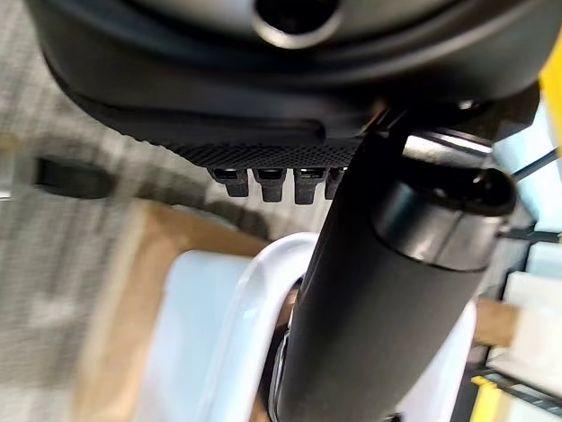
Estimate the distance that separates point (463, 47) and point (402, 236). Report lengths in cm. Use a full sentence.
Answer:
The straight-line distance between point (463, 47) and point (402, 236) is 3.5 cm.
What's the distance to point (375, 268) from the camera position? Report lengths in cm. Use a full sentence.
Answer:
The estimated depth of point (375, 268) from the camera is 6.4 cm.
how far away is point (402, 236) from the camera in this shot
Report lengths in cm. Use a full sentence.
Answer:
The range from the camera to point (402, 236) is 5.9 cm.
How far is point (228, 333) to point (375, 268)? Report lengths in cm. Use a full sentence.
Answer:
The 3D distance between point (228, 333) and point (375, 268) comes to 17.9 cm.
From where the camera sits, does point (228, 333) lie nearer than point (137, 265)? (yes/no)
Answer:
yes
